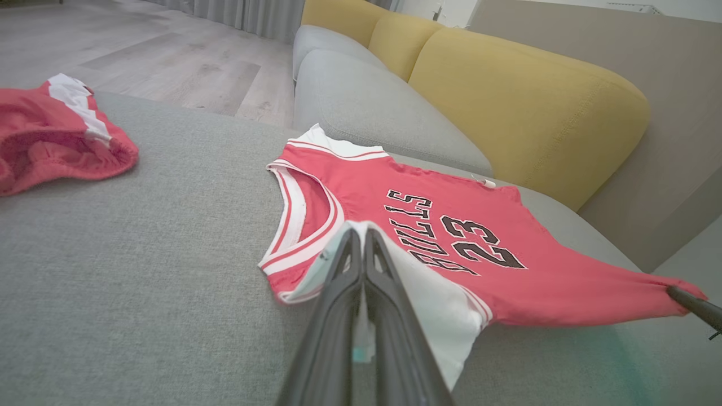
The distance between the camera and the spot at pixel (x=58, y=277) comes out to 0.17 metres.
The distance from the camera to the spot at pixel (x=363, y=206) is 0.32 metres.
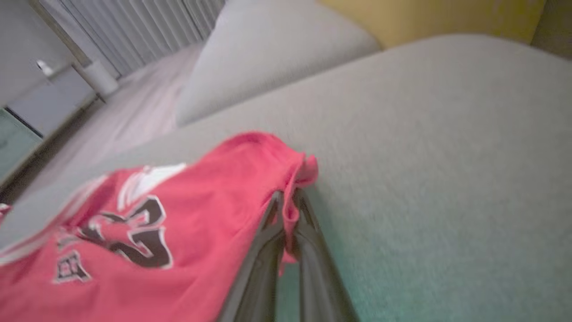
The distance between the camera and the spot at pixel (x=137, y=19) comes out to 2.90 metres.
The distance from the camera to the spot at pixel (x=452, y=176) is 0.17 metres.
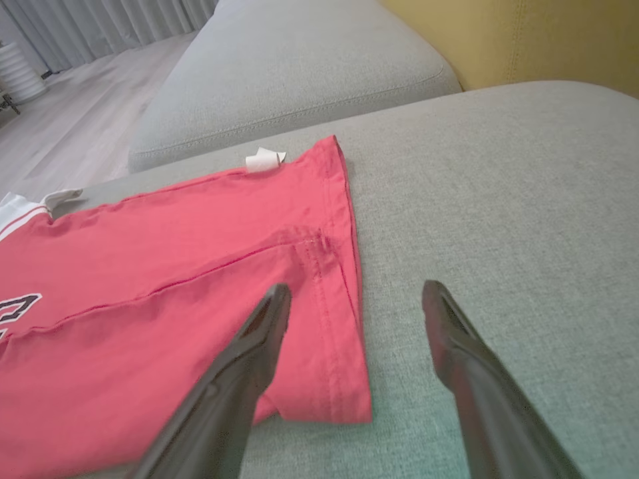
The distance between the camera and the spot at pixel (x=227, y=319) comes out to 0.17 metres.
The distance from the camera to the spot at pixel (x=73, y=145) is 1.70 metres.
